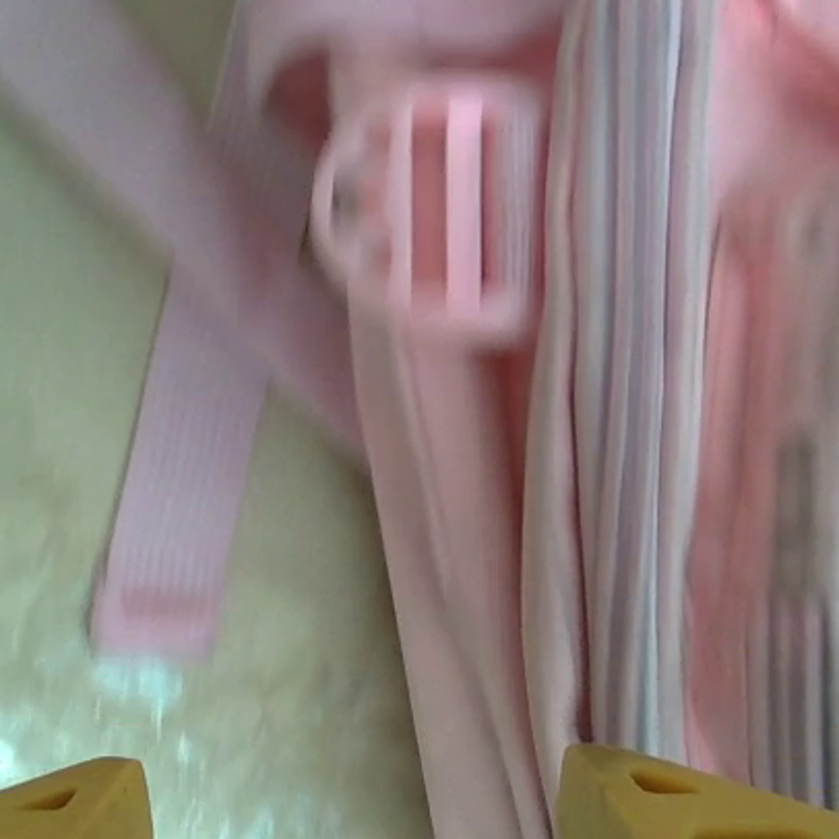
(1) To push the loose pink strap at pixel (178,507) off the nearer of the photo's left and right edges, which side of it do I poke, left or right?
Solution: right
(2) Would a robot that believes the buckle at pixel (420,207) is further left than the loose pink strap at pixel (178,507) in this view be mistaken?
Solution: yes
